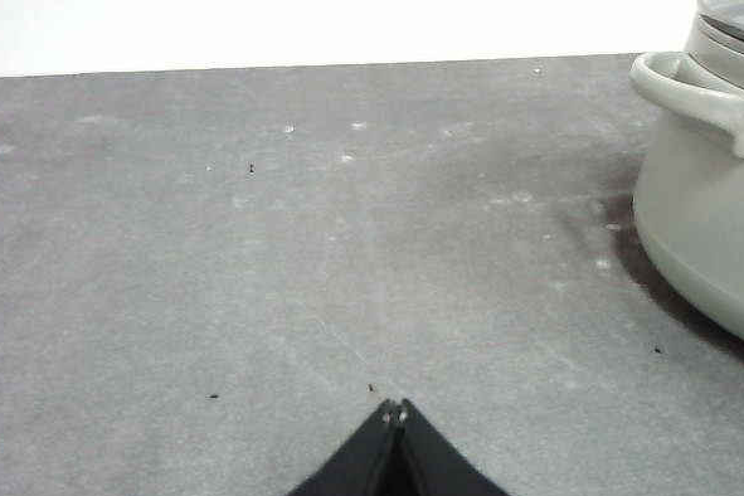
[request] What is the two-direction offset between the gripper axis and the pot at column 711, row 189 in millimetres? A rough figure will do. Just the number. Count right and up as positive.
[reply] 141, 29
